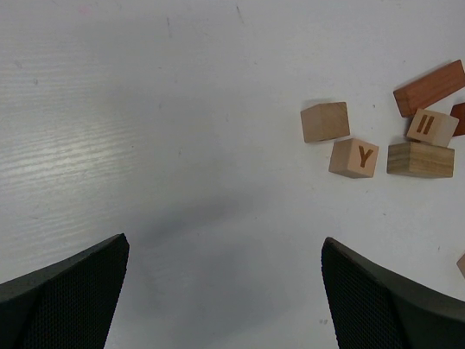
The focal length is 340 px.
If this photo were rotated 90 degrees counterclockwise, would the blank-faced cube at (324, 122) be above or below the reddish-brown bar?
below

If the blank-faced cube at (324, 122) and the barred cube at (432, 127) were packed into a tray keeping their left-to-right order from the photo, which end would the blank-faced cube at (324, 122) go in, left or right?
left

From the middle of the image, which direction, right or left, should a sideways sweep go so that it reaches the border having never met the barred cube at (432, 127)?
left

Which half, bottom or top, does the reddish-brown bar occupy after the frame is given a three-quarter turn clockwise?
top

